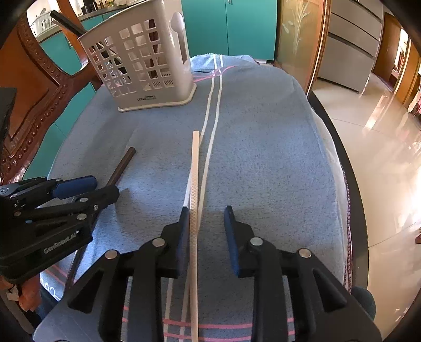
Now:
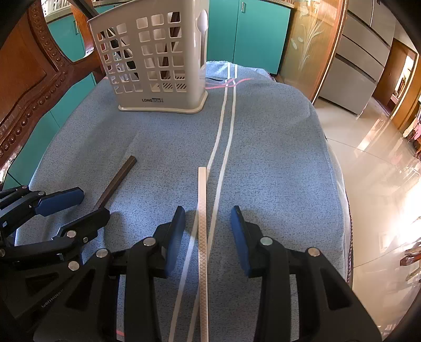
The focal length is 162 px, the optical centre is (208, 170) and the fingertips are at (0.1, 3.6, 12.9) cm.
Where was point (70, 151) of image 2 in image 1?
[79, 152]
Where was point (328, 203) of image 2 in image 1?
[315, 170]
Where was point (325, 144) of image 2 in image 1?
[312, 116]
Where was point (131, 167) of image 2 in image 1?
[131, 156]
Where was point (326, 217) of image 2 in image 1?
[314, 183]
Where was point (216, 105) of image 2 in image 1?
[204, 94]
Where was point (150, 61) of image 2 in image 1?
[139, 65]
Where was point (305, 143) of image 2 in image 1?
[290, 117]
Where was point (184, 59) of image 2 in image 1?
[166, 58]
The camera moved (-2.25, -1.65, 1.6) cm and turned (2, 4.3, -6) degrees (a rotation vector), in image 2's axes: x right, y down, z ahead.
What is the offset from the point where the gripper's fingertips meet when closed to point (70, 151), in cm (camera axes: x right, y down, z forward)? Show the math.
Same point in image 1: (79, 152)
Lens distortion: too large to triangulate
Depth ≈ 16.0 cm
Right of the camera ≈ -18.7 cm
Down from the camera ≈ -2.6 cm
Offset = (right, down, depth) - fingertips = (-18.7, -2.6, 16.0) - (0.1, 3.6, 12.9) = (-18.8, -6.2, 3.1) cm
Would closing now pinch that exact spot? no
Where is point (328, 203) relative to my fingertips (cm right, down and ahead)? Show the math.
Same point in image 1: (315, 170)
Lens distortion: too large to triangulate
Depth ≈ 12.2 cm
Right of the camera ≈ 11.5 cm
Down from the camera ≈ 3.2 cm
Offset = (right, down, depth) - fingertips = (11.5, 3.2, 12.2) - (0.1, 3.6, 12.9) = (11.4, -0.4, -0.7) cm
Would closing now pinch that exact spot? no
